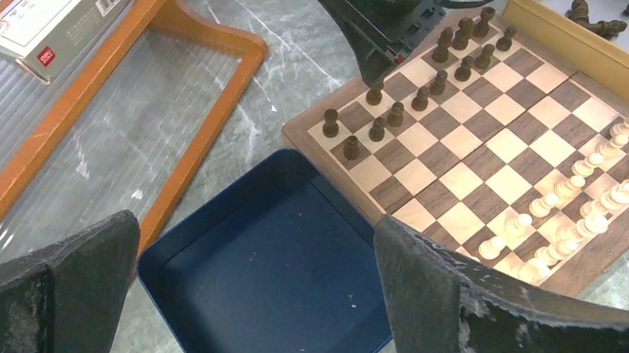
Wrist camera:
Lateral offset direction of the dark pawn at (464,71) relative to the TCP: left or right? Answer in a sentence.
The dark pawn at (464,71) is positioned to the gripper's right.
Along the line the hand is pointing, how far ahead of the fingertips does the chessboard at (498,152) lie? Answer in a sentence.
The gripper's remaining advance to be level with the chessboard at (498,152) is 18.5 cm.
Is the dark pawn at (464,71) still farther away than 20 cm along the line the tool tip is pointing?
yep
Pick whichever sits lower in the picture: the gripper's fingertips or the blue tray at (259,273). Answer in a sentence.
In the picture, the blue tray at (259,273) appears lower than the gripper's fingertips.
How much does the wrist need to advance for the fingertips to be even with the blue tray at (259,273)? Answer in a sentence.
To be level with the blue tray at (259,273), the gripper must still advance 9.1 cm.
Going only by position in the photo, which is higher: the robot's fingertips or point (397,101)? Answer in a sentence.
In the photo, point (397,101) appears higher than the robot's fingertips.
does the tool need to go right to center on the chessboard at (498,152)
yep
